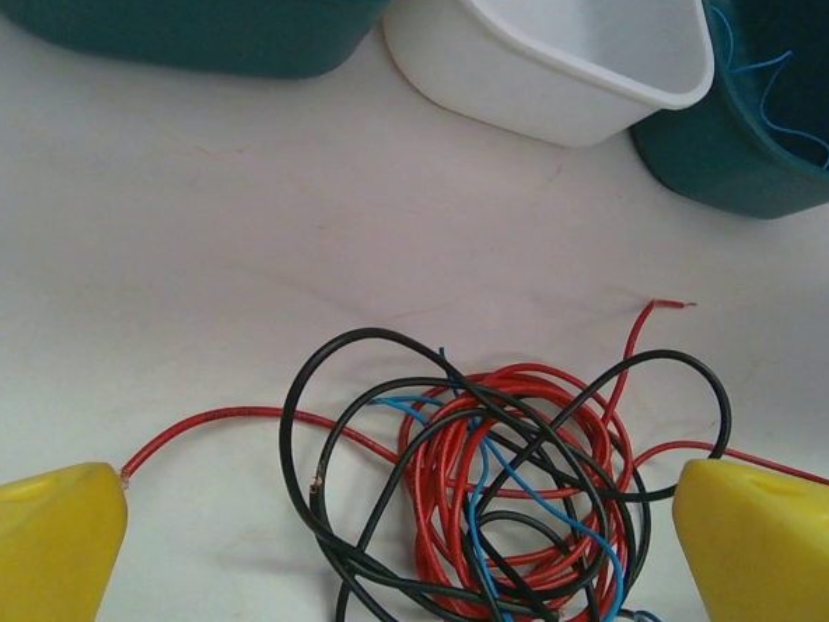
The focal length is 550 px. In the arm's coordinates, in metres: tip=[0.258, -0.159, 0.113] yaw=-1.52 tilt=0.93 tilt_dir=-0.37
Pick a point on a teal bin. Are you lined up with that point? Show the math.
Teal bin: pixel (283, 13)
Where the gripper would land, going straight down: (250, 494)
Offset right in the picture ≈ -0.016 m, after correcting for the viewing angle (in raw pixels, the point is right of the landing spot)
Offset up in the picture ≈ 0.144 m
Picture right, in the arm's axes = (cos(yaw), sin(yaw)) = (cos(-1.52), sin(-1.52)) = (0.051, -0.999)
Picture up, in the arm's axes = (-sin(yaw), cos(yaw)) = (0.999, 0.051)
Move = offset right × picture right + offset up × picture up = -0.016 × (0.051, -0.999) + 0.144 × (0.999, 0.051) = (0.143, 0.023) m
Goal = tip + move = (0.258, -0.159) + (0.143, 0.023) = (0.401, -0.136) m
Length of the move = √(0.143² + 0.023²) = 0.145 m
Lined up (within 0.02 m)? 0.145 ≥ 0.02, so no
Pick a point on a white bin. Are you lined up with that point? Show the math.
White bin: pixel (560, 74)
Where the gripper would land, going straight down: (250, 494)
Offset right in the picture ≈ 0.097 m
Offset up in the picture ≈ 0.158 m
Picture right, in the arm's axes = (cos(yaw), sin(yaw)) = (cos(-1.52), sin(-1.52)) = (0.051, -0.999)
Picture up, in the arm's axes = (-sin(yaw), cos(yaw)) = (0.999, 0.051)
Move = offset right × picture right + offset up × picture up = 0.097 × (0.051, -0.999) + 0.158 × (0.999, 0.051) = (0.163, -0.089) m
Goal = tip + move = (0.258, -0.159) + (0.163, -0.089) = (0.421, -0.248) m
Length of the move = √(0.163² + (-0.089)²) = 0.186 m
Lined up (within 0.02 m)? 0.186 ≥ 0.02, so no
